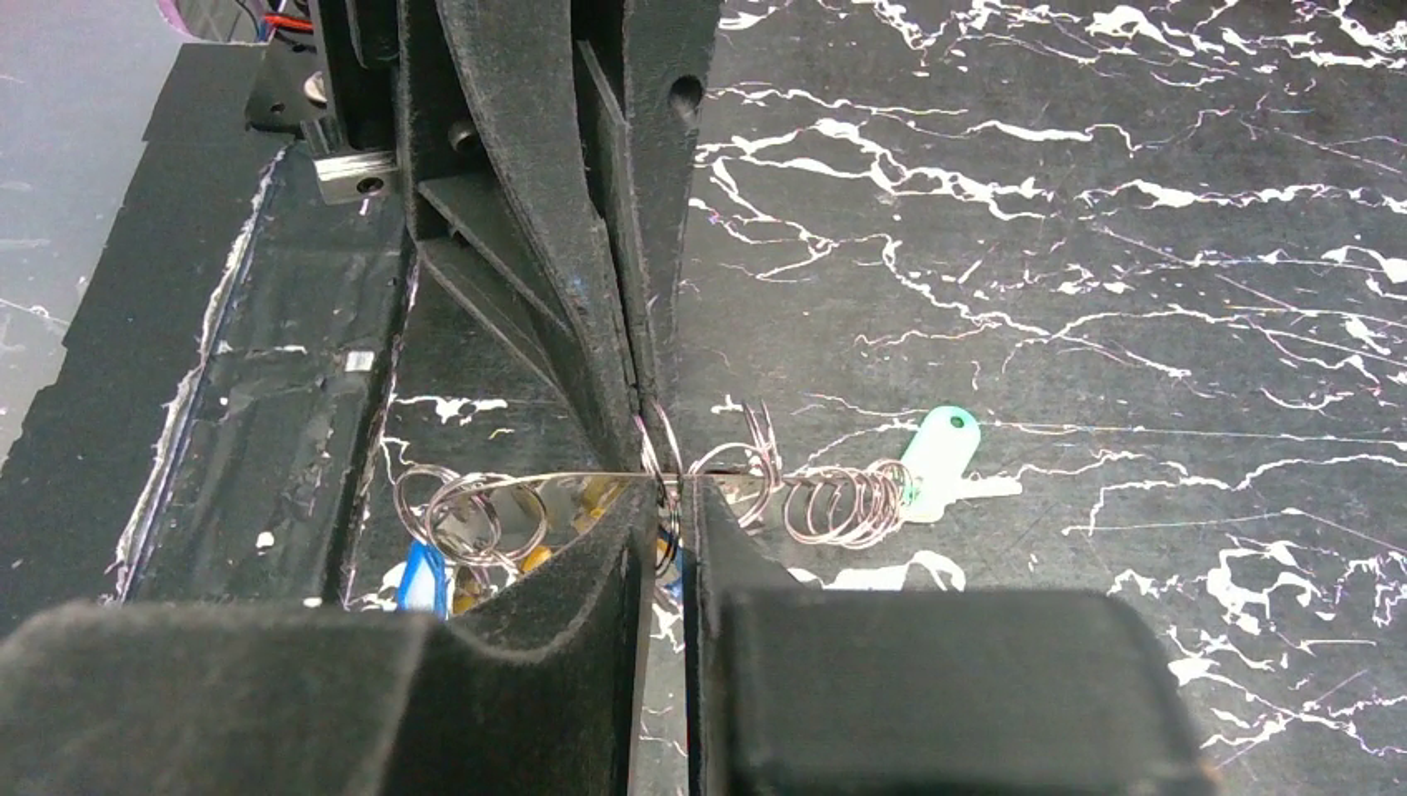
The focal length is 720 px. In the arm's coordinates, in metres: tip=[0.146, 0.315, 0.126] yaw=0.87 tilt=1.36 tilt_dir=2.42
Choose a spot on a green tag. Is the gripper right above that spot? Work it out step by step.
Green tag: pixel (944, 443)
Where the gripper would land: (658, 608)
Error right in the image ≈ 0.110 m
Error up in the image ≈ 0.062 m
Image right, in the arm's axes = (cos(yaw), sin(yaw)) = (cos(0.87), sin(0.87)) = (0.645, 0.764)
Image up, in the arm's axes = (-sin(yaw), cos(yaw)) = (-0.764, 0.645)
Move = error right · image right + error up · image up = 0.110 · (0.645, 0.764) + 0.062 · (-0.764, 0.645) = (0.024, 0.124) m
Target = tip + move = (0.146, 0.315) + (0.024, 0.124) = (0.170, 0.439) m
Distance to move = √(0.024² + 0.124²) = 0.126 m
Lined up (within 0.02 m)? 0.126 ≥ 0.02, so no
